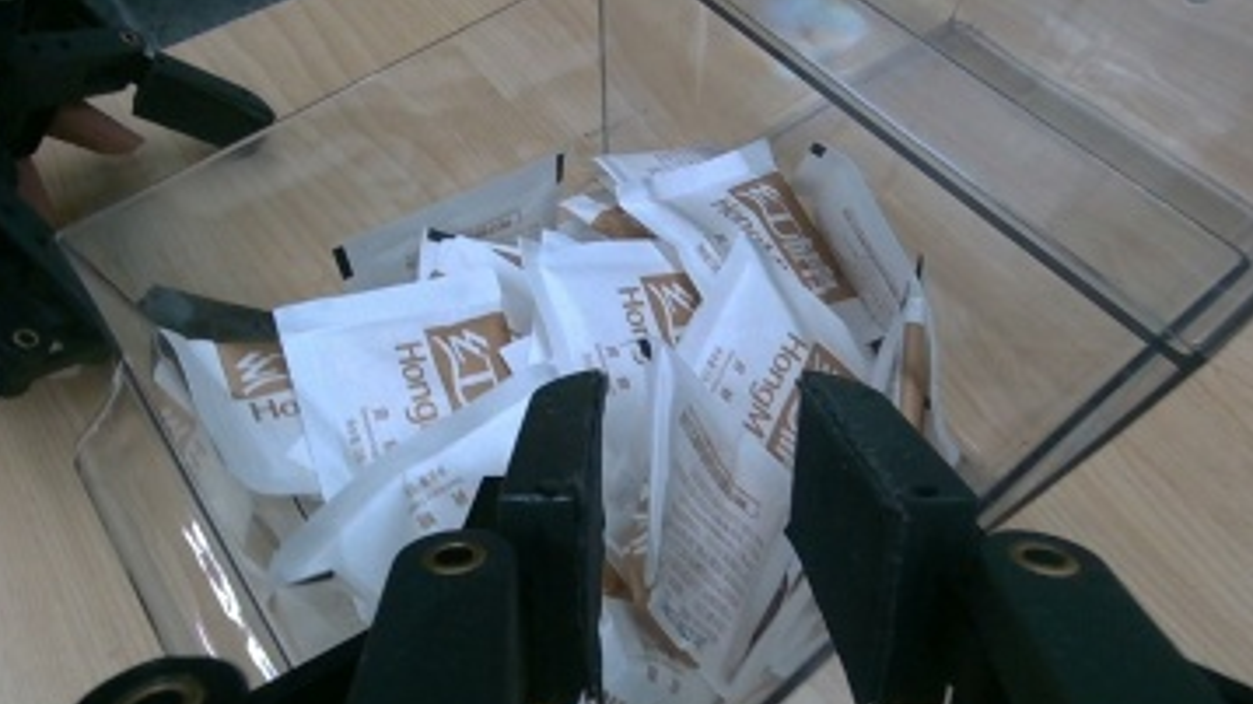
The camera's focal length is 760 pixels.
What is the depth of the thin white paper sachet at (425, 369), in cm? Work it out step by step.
Physical size: about 4.4 cm
Endpoints: (298, 403), (501, 349)
Size in the image = sqrt((501 - 298)^2 + (403 - 349)^2) = 210 px
Depth = focal length * physical size / size in the image = 760 * 4.4 / 210 = 15.9 cm
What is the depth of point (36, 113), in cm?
22.6
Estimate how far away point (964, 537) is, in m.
0.073
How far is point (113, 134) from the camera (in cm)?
25.6
